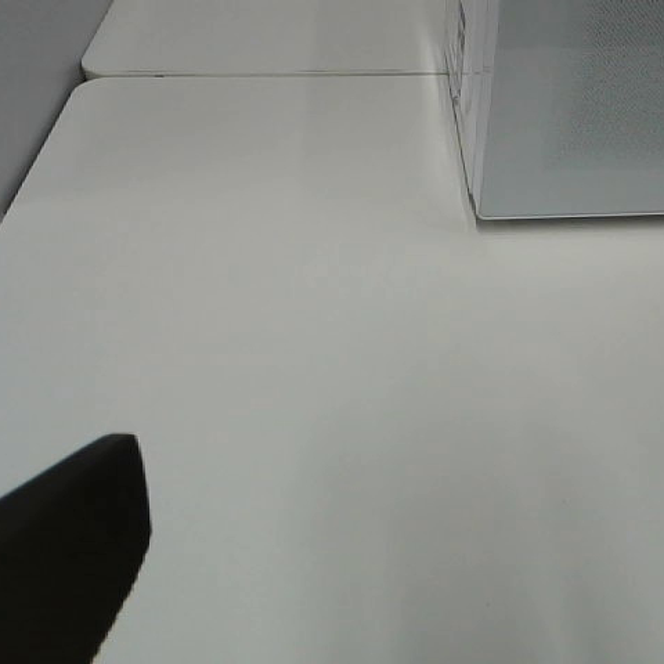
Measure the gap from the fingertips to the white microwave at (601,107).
14.3 inches

